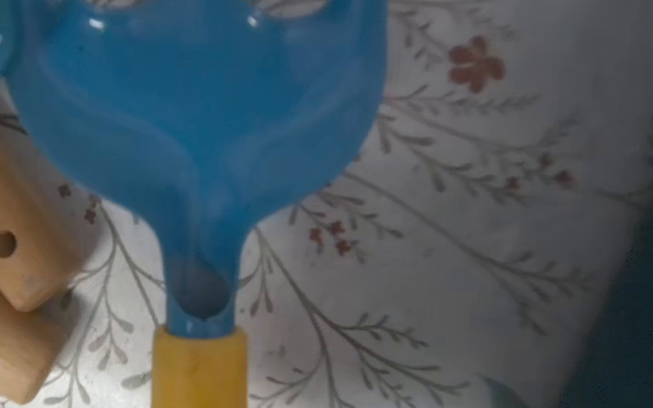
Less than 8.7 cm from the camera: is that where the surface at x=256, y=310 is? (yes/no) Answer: no
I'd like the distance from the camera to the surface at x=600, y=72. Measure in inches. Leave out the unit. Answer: 6.0
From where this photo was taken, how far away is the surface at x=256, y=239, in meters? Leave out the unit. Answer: 0.138
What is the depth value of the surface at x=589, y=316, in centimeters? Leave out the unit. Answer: 15.5
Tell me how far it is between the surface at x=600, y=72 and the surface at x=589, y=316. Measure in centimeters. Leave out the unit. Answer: 6.2
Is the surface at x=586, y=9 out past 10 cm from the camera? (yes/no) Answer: yes
